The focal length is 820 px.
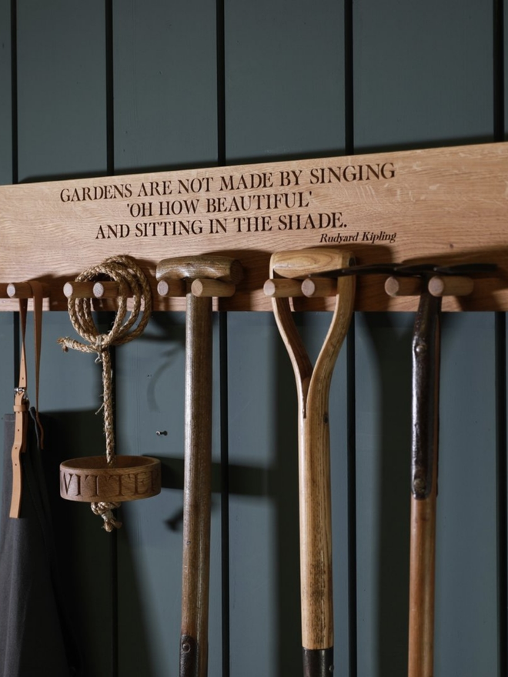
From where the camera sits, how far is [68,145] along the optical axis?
4.29ft

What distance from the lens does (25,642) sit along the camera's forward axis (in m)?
1.22

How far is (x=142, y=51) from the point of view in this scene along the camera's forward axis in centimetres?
125

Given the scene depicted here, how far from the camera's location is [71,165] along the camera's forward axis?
4.29ft

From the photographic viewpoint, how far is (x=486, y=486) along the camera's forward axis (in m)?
1.08

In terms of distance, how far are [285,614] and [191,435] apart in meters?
0.30

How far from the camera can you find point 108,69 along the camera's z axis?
1276 millimetres

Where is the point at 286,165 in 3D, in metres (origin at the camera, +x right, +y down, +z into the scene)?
(0.05, -0.24, 1.14)

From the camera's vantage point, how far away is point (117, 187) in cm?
124

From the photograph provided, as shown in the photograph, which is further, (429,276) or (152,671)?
(152,671)

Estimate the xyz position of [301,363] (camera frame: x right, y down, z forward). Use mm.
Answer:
(62, 33, 1083)

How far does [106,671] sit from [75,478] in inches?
13.9

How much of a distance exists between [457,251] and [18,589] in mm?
800

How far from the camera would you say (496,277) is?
1026 mm

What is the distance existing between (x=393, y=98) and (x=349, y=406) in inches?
16.6

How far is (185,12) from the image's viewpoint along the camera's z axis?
1225 millimetres

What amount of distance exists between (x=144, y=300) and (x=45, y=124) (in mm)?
354

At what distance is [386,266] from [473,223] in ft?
0.46

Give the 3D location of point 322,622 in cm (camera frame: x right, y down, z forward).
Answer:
(9, 36, 105)

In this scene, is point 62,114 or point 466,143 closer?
point 466,143

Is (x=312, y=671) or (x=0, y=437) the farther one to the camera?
(x=0, y=437)
